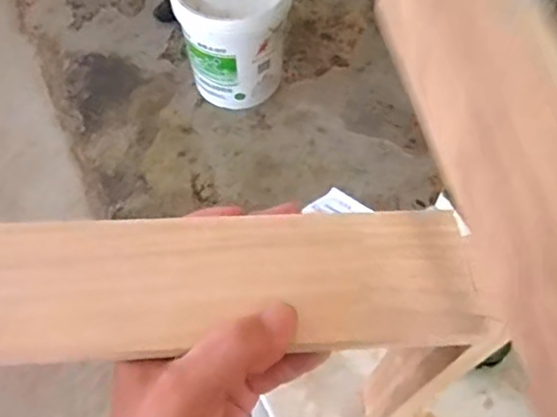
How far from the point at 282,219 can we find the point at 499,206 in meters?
0.10

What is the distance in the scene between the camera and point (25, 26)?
1.76 metres

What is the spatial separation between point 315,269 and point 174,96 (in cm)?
145.2

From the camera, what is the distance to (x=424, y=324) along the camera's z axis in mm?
257

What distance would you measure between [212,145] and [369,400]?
3.712 ft

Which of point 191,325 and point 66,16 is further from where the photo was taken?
point 66,16

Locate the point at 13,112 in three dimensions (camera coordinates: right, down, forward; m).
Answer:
(-0.733, -0.265, 1.626)

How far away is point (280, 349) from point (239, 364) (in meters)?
0.02

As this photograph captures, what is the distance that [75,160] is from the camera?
156.0 cm

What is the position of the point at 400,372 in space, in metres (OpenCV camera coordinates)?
(0.106, 0.143, 0.524)

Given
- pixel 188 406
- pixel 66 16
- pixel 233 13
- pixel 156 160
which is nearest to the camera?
pixel 188 406

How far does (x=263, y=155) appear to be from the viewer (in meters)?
1.57

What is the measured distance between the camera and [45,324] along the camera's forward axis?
24.4cm

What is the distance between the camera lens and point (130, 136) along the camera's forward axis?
63.07 inches

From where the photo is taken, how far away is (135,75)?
1686mm

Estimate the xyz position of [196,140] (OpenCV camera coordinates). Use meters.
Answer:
(-0.217, -0.180, 1.569)

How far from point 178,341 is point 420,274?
0.11m

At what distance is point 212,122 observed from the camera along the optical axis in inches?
63.12

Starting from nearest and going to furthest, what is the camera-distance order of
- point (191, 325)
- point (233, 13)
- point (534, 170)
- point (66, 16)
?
point (534, 170)
point (191, 325)
point (233, 13)
point (66, 16)

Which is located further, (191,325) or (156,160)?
(156,160)

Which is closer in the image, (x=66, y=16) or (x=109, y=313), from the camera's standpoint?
(x=109, y=313)

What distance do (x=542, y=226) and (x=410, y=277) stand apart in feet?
0.24

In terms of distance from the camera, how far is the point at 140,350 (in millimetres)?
247
